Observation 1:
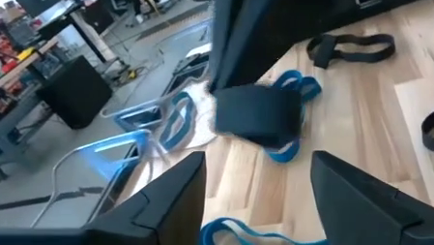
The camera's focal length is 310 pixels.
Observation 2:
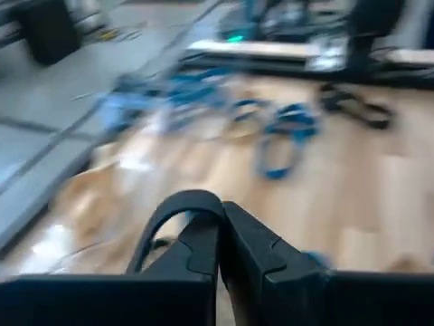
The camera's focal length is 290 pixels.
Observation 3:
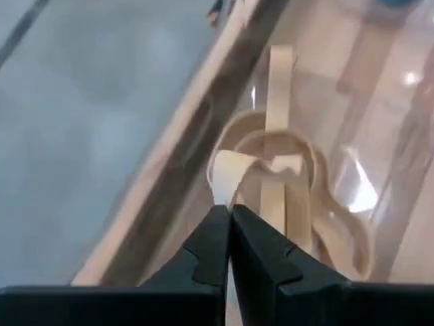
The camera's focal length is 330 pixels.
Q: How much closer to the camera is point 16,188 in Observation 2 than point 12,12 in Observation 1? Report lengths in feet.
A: 7.2 feet
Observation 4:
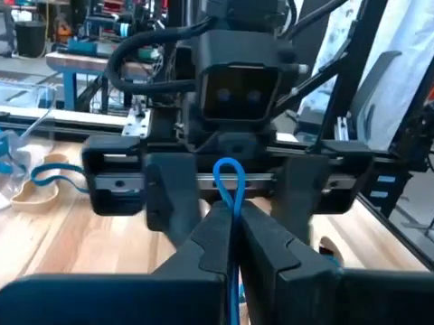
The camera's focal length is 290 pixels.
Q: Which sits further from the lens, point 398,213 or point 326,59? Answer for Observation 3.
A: Point 326,59
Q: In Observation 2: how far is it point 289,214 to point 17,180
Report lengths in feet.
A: 6.2 feet
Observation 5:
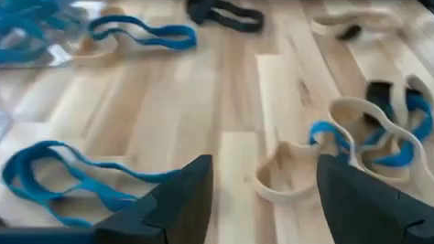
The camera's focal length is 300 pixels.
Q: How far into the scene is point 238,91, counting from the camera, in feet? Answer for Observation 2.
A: 1.9 feet
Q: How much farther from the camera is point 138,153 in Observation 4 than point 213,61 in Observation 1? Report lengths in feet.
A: 0.1 feet
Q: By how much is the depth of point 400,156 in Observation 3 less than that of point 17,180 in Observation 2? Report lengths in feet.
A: 4.8 feet
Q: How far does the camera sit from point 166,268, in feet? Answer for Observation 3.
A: 0.2 feet
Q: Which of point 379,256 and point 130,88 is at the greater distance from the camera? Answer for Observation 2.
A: Point 130,88
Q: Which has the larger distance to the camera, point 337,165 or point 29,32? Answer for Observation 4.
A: Point 29,32
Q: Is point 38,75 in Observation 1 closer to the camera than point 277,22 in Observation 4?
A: No
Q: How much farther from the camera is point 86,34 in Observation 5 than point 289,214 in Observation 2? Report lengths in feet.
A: 0.2 feet
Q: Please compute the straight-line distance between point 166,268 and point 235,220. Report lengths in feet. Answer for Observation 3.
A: 0.1 feet
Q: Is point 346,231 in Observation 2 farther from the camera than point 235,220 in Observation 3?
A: Yes
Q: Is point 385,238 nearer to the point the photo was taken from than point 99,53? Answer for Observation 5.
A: Yes
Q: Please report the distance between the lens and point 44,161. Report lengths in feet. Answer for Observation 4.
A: 1.5 feet
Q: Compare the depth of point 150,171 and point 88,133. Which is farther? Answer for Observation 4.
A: Point 88,133
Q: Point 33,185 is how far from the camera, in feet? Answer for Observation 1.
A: 9.7 feet
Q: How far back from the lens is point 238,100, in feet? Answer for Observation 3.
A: 0.8 feet
